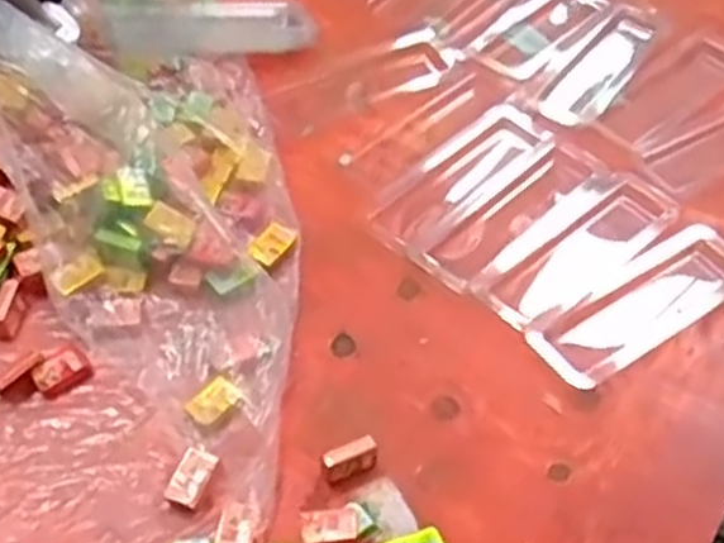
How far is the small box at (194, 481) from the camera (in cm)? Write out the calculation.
Edge pixels: (205, 449), (177, 504)
Physical span ≈ 2.8 cm
Span in pixels = √((205 − 177)² + (504 − 449)²) = 62 px
Focal length ≈ 950 px
Depth = focal length × physical span / span in pixels = 950 × 2.8 / 62 = 42.9 cm
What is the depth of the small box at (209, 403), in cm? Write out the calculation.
Edge pixels: (193, 420), (233, 383)
Physical span ≈ 2.6 cm
Span in pixels = √((233 − 193)² + (420 − 383)²) = 54 px
Depth = focal length × physical span / span in pixels = 950 × 2.6 / 54 = 45.7 cm
